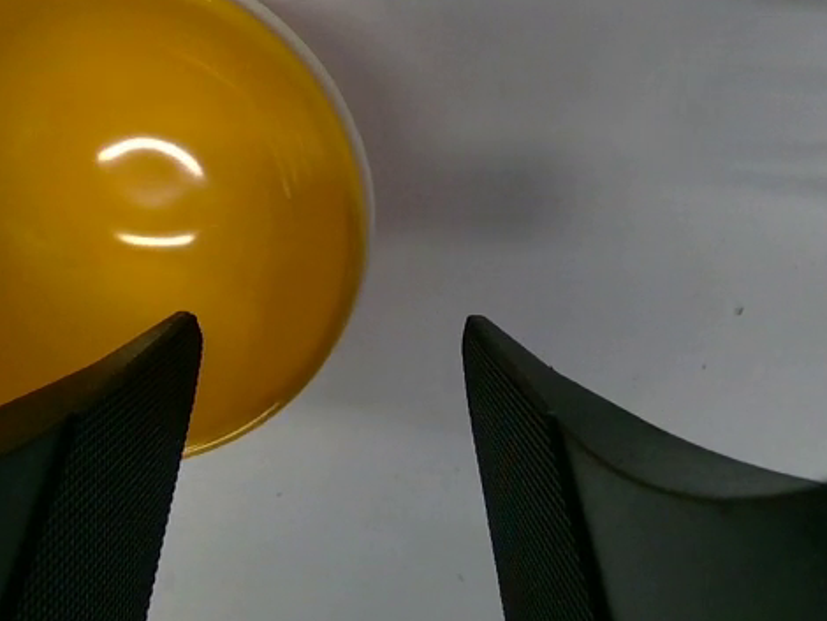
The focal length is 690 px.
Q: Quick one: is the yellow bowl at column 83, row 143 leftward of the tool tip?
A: Yes.
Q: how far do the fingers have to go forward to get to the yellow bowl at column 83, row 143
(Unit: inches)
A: Around 1.6 inches.
